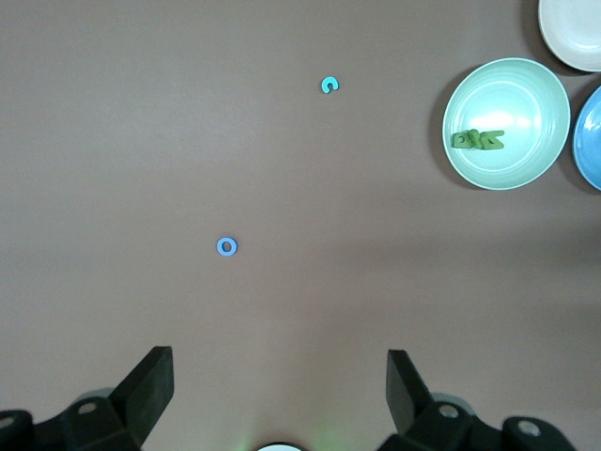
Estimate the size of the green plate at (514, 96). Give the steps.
Physical span: about 19.8 cm
Edges: (506, 58), (506, 189)
Apparent span = 189 - 58 = 131 px
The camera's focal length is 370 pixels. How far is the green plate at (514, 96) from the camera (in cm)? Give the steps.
Depth = focal length * physical span / apparent span = 370 * 19.8 / 131 = 55.9 cm
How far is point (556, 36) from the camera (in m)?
0.550
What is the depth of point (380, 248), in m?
0.628
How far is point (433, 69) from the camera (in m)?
0.567
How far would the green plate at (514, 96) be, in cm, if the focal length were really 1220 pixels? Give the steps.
Depth = focal length * physical span / apparent span = 1220 * 19.8 / 131 = 184.4 cm
